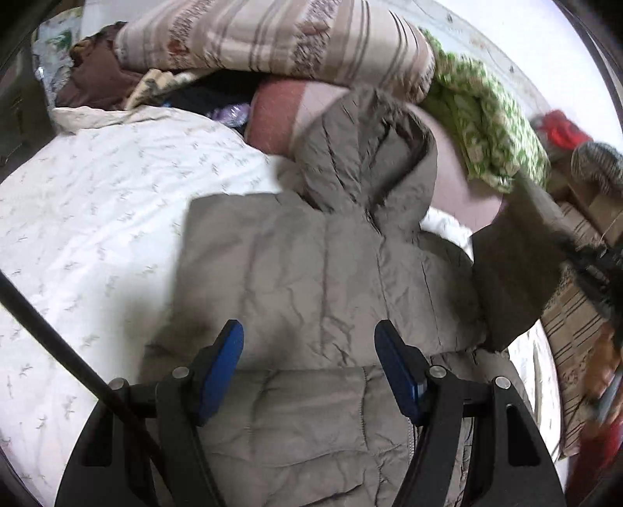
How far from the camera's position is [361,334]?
0.239m

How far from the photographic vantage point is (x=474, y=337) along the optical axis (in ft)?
0.877

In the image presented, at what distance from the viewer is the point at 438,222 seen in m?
0.510

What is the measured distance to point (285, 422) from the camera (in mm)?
160

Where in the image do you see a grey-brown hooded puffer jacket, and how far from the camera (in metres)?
(312, 273), 0.265 metres

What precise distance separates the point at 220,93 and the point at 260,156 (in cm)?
22.8

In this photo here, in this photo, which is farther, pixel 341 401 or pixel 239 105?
pixel 239 105

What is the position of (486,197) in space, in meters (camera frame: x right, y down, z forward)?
(0.499, -0.181, 0.525)

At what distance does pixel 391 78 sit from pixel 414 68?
55mm

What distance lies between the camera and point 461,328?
271 millimetres

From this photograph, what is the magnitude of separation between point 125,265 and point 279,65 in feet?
1.486

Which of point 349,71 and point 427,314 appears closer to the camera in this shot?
point 427,314

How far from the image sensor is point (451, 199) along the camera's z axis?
52.9 centimetres

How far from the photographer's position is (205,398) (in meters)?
0.071

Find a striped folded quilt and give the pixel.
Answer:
(273, 39)

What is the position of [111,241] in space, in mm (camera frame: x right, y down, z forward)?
(-252, -24, 226)

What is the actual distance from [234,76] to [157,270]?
49.2 cm

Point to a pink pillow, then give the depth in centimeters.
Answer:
[280, 113], 43.1 centimeters

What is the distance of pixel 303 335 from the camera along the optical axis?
0.217 m

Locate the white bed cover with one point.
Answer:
(97, 203)

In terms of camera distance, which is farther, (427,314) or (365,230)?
(365,230)

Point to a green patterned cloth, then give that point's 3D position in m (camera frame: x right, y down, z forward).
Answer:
(487, 113), at (0.415, -0.346, 0.365)
